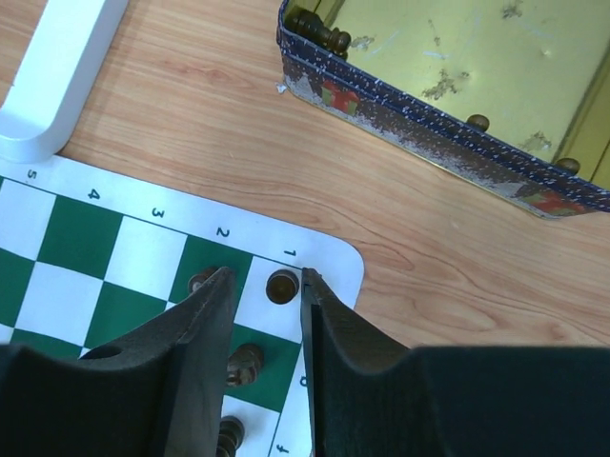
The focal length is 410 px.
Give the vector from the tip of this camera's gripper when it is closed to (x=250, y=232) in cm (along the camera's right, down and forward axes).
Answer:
(-1.5, -1.6, 6.9)

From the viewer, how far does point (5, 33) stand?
225 mm

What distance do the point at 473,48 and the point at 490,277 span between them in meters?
0.123

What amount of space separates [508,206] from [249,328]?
5.96 inches

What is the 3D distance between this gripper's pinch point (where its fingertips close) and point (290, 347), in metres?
0.078

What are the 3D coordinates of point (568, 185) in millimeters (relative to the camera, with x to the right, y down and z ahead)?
(107, -18, 171)

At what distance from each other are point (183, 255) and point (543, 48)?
223 millimetres

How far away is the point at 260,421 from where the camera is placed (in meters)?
0.211

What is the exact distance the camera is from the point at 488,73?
22.2 cm

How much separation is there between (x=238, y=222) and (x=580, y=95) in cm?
19.3

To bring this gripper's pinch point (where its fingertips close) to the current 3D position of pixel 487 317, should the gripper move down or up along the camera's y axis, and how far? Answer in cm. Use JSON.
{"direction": "down", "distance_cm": 2.8}

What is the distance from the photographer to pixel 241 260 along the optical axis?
0.216 metres

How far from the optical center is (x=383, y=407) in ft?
0.155

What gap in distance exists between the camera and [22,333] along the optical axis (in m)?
0.212

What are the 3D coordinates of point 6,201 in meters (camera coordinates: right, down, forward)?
(-0.166, -0.015, 0.217)

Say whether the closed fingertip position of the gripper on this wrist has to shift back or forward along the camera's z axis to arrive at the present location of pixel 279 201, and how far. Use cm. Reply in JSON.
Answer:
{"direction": "forward", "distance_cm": 7.1}

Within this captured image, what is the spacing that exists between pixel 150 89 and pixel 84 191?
68mm

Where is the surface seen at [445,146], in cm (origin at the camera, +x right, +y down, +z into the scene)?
(6.4, -3.8, 19.1)

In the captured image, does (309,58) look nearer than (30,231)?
Yes

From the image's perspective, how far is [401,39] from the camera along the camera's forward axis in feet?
0.728

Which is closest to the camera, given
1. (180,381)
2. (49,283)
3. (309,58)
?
(180,381)

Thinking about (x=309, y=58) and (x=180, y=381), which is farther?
(x=309, y=58)

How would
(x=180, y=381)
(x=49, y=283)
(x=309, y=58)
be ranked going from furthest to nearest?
(x=49, y=283) > (x=309, y=58) > (x=180, y=381)

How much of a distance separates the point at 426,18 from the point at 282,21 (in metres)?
0.096

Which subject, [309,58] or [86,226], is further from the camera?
[86,226]

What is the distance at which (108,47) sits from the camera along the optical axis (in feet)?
0.725

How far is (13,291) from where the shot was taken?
0.213m
